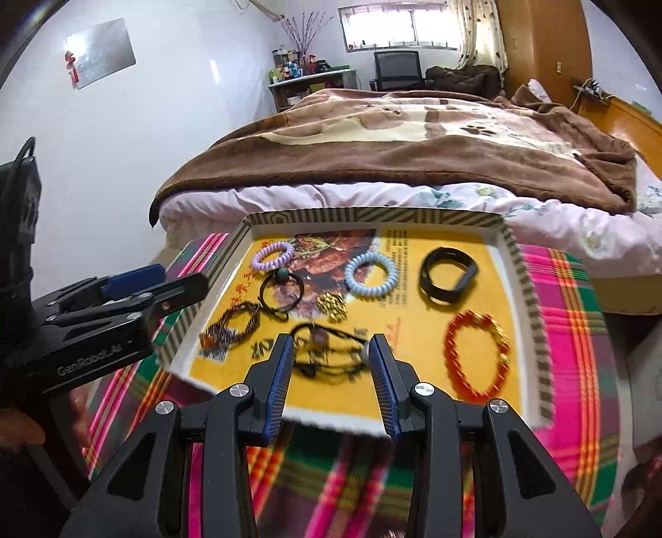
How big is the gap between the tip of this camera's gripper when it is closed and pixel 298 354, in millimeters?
91

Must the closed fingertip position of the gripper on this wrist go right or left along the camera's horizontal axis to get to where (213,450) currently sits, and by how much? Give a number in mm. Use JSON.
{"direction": "left", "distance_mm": 32}

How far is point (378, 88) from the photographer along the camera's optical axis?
182.4 cm

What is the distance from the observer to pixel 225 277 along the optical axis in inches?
11.45

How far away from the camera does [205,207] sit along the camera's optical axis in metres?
0.567

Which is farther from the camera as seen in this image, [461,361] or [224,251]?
[224,251]

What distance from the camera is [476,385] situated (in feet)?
0.526

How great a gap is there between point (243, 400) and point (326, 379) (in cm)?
12.7

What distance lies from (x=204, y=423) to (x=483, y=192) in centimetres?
51.9

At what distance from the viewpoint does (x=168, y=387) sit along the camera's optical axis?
8.20 inches

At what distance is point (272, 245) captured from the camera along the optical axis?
310 mm

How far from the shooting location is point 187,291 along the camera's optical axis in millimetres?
137

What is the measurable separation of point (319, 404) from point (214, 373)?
0.345 feet

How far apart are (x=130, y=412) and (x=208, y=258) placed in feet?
0.792

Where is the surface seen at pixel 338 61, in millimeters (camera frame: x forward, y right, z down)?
(1824, 90, -2125)

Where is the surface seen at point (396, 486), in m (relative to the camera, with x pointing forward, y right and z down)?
(0.127, 0.046, 0.142)

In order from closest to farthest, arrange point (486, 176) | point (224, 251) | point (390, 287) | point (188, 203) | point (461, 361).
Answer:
point (461, 361) → point (390, 287) → point (224, 251) → point (486, 176) → point (188, 203)

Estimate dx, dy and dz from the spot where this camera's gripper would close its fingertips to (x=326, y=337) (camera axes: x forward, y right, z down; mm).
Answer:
(75, -3, 12)

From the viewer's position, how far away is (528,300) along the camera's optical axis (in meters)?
0.172

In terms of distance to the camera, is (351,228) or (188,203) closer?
(351,228)

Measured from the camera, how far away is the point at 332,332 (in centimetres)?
20.7

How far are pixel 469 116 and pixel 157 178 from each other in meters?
1.626

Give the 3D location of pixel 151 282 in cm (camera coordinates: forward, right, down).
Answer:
(17.2, -14.5, 0.4)

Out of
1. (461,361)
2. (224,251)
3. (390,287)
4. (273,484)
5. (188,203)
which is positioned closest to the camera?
(273,484)

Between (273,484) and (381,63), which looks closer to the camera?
(273,484)

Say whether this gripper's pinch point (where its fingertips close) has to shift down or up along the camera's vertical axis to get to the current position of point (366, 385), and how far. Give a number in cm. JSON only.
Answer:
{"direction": "down", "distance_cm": 4.6}

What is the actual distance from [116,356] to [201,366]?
15.9cm
